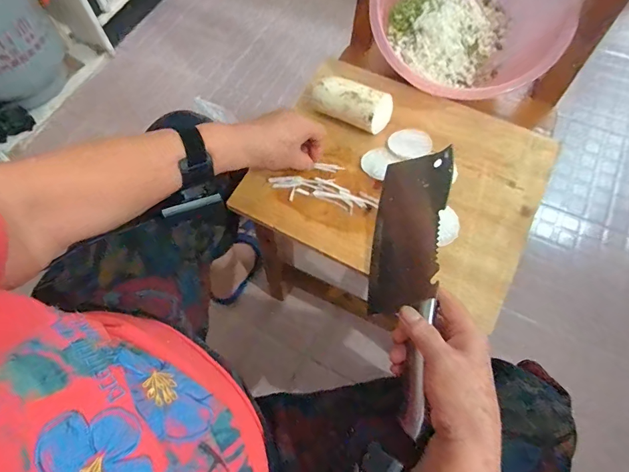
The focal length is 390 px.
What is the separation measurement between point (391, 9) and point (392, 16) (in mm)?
12

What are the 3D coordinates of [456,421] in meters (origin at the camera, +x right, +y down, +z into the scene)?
(0.110, 0.146, 0.312)

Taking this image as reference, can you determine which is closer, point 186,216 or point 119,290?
point 119,290

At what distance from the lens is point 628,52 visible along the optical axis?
124.3 centimetres

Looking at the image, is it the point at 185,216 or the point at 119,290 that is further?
the point at 185,216

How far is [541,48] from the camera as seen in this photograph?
0.555 m

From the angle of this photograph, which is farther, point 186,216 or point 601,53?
point 601,53

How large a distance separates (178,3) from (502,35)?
3.993ft

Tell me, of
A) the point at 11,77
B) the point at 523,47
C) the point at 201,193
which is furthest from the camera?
the point at 11,77

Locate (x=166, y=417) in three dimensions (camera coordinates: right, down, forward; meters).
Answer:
(-0.113, 0.138, 0.285)

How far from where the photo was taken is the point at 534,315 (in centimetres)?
94.4

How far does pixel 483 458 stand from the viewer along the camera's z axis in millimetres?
301

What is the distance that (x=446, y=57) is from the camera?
0.574 meters

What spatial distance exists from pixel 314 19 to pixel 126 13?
62.3 centimetres

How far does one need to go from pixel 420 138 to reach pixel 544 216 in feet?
2.130

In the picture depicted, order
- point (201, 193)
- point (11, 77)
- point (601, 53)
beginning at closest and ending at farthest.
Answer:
1. point (201, 193)
2. point (11, 77)
3. point (601, 53)

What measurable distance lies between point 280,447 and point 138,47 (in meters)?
1.356

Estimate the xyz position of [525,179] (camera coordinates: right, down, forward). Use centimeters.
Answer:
(27.1, -7.3, 52.3)

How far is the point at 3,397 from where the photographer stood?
19.8cm

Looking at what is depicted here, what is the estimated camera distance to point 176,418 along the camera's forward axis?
288 millimetres

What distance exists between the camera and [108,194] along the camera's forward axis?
341 millimetres

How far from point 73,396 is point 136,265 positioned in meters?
0.248

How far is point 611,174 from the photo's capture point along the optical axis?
1.076 metres
